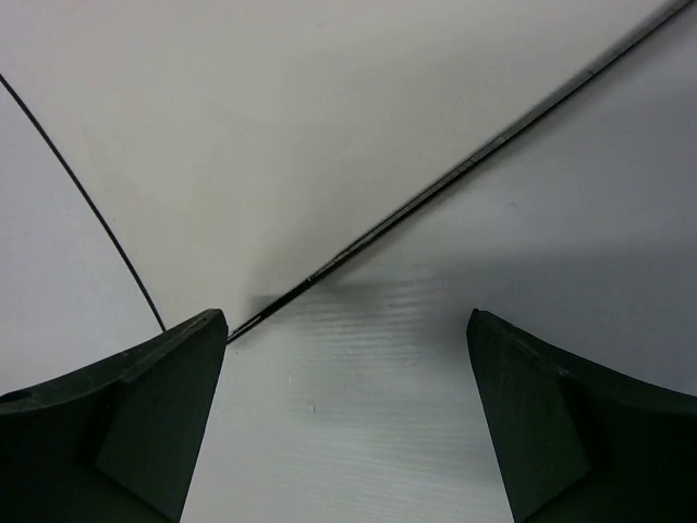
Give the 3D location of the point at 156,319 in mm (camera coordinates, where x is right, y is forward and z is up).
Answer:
(-91, 207, -29)

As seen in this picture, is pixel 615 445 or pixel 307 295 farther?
pixel 307 295

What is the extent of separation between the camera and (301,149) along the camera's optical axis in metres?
0.159

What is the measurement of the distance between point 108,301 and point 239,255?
88 mm

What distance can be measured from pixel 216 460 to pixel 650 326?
0.196 m

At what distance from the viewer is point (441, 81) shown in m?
0.136

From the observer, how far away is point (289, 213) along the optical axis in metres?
0.167

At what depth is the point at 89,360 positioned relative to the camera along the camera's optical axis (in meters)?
0.233

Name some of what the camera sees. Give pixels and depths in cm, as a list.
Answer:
- table (457, 360): 15.5 cm
- white square plate (327, 131): 15.4 cm

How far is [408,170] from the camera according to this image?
14.6 cm

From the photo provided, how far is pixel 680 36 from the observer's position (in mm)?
112

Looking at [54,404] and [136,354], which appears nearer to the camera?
[54,404]

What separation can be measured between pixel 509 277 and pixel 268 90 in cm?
10.9

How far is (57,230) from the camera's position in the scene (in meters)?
0.219

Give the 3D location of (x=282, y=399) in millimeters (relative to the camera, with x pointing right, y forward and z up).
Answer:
(-27, 189, -61)

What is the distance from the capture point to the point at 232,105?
0.165m

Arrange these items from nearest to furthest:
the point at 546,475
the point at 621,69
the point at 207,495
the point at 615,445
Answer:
the point at 615,445
the point at 546,475
the point at 621,69
the point at 207,495

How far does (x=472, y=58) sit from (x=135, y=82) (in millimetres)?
137
